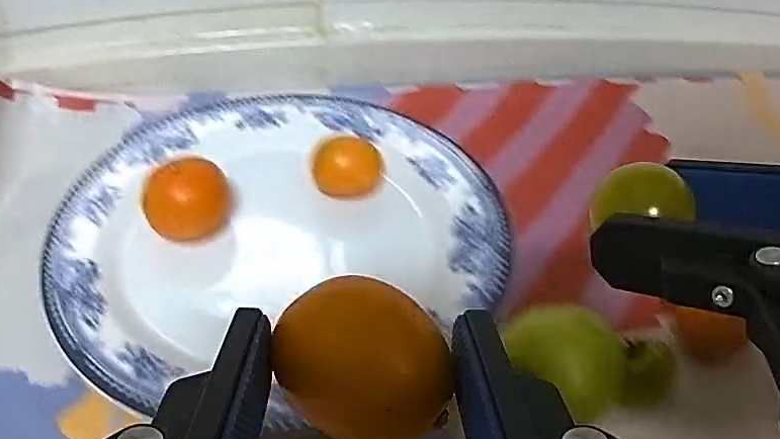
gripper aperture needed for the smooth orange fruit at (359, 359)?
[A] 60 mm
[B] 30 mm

B

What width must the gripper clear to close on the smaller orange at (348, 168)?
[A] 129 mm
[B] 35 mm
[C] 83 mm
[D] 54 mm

B

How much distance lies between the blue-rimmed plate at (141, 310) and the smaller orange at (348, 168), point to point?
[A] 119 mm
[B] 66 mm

A

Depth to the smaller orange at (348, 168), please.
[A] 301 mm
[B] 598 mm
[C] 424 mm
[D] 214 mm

A

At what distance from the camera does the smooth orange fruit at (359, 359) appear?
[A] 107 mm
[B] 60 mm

A

